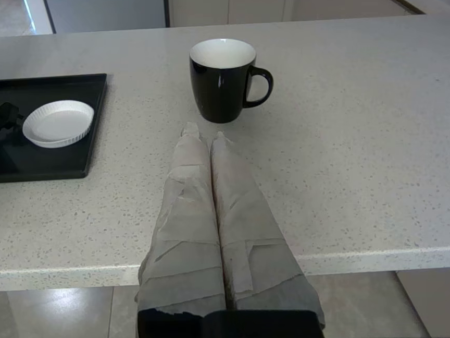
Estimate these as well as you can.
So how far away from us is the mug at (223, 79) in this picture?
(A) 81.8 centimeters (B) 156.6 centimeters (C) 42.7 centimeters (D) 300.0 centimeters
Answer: C
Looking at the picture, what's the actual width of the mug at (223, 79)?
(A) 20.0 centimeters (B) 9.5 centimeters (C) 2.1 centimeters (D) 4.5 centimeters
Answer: B
